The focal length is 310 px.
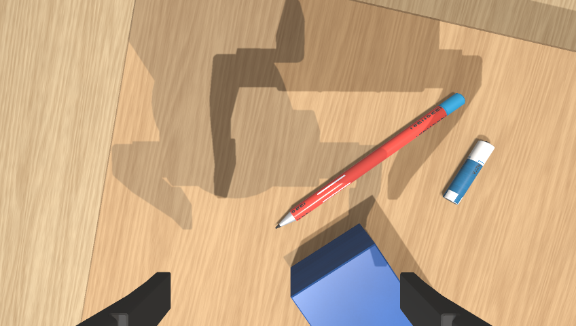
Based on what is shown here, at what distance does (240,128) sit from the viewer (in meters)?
0.21

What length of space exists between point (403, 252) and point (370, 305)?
5.5cm

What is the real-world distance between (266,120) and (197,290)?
5.10 inches

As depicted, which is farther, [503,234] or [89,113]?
[89,113]

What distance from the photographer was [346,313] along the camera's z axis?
177 mm

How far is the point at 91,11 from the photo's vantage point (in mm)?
823

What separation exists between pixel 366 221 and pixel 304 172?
0.06 meters

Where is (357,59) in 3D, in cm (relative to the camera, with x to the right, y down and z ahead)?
(4.6, -6.8, 20.4)

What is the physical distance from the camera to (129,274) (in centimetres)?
21.9

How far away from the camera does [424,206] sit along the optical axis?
0.21 m

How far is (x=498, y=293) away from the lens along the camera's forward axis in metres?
0.22

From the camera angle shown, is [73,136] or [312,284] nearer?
[312,284]

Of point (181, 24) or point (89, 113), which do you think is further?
point (89, 113)

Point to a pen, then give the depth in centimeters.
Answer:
(373,159), 20.1 centimeters

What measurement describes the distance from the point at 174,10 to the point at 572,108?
0.891ft

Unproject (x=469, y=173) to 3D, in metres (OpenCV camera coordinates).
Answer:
(0.118, 0.007, 0.200)

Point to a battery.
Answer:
(469, 172)

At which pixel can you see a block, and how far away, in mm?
(348, 284), 176 mm

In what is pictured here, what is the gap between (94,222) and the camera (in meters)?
0.88

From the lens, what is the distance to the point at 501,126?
20.8 centimetres
